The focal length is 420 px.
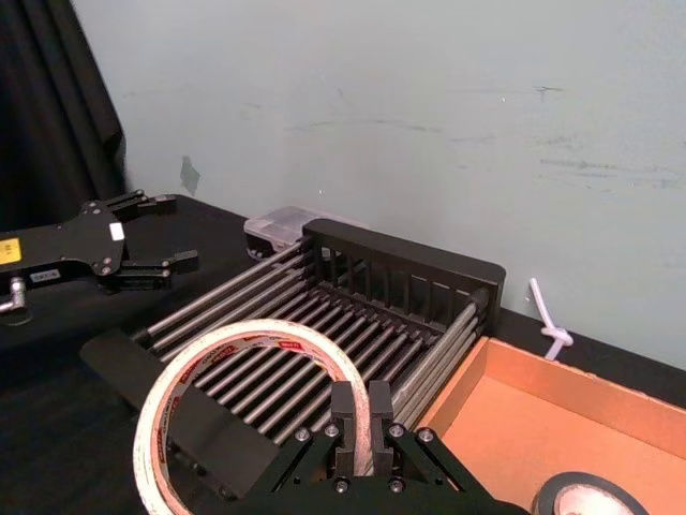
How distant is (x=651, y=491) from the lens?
0.273 m

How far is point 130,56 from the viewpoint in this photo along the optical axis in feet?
2.598

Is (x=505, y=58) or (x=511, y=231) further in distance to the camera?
(x=511, y=231)

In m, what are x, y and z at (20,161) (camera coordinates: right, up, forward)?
(-0.718, 0.226, 0.925)

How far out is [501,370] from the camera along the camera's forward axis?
360 mm

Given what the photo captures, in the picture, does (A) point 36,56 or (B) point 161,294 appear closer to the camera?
(B) point 161,294

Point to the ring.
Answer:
[239, 398]

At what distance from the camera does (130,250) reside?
0.648 m

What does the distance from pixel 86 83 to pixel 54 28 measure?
0.111 metres

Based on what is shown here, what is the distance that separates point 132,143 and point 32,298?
507mm

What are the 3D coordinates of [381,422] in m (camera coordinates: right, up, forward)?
(0.013, -0.058, 0.155)

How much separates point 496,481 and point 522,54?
336 mm

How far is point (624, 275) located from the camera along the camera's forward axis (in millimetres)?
375

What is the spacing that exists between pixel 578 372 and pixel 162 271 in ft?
1.096

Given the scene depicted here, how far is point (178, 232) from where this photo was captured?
69.7 cm

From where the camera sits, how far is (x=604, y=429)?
1.036 feet

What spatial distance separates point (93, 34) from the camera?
2.806 feet

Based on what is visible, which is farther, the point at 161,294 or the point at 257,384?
the point at 161,294
